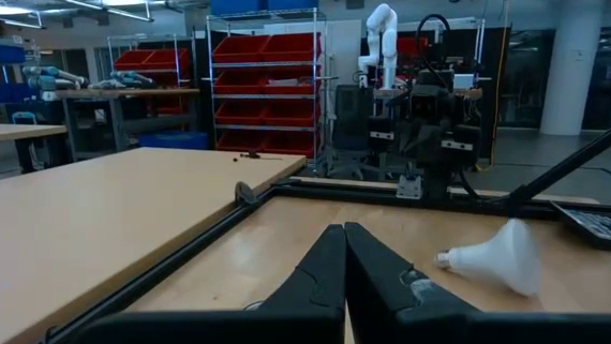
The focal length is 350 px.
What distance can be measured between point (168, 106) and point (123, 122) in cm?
90.9

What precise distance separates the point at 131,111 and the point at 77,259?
161.89 inches

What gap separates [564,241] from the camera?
21.83 inches

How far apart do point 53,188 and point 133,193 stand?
24.0 centimetres

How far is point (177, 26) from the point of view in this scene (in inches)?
222.24

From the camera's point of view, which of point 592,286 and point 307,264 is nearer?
point 307,264

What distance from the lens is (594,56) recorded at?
492.9 centimetres

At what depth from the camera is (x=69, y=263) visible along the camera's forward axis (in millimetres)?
497

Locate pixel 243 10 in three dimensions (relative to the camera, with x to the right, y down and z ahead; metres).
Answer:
(-0.659, -1.735, 3.764)

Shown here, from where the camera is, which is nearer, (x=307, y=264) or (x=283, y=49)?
(x=307, y=264)

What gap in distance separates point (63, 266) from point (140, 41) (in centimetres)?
601.0

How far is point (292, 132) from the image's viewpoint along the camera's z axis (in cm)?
378.1

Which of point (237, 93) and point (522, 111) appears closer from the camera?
point (237, 93)

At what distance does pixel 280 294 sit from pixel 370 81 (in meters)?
3.330

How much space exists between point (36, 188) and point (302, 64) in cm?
307.3

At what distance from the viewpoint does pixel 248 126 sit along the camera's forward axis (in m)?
3.854

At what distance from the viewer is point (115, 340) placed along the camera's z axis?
36 mm

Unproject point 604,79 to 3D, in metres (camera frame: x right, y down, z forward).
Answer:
(4.423, -1.364, 5.028)

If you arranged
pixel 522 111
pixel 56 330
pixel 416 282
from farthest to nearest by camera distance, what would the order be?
pixel 522 111 > pixel 56 330 > pixel 416 282

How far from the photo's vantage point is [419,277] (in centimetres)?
7.1

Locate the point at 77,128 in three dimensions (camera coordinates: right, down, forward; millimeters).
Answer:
(-2615, -503, 4018)

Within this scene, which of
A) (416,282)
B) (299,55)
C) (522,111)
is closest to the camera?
(416,282)

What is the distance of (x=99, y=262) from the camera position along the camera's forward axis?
19.66 inches
